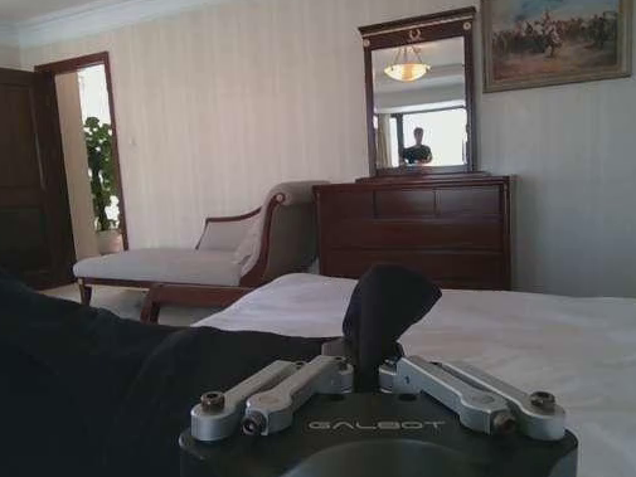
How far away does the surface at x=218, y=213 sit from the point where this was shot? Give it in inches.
158 inches
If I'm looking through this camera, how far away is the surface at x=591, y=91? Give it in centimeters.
276 centimeters
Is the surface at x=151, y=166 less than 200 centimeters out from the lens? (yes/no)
No
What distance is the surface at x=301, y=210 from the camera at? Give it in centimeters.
317 centimeters
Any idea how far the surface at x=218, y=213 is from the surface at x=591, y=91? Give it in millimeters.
2762 millimeters
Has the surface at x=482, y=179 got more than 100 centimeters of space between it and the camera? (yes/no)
Yes
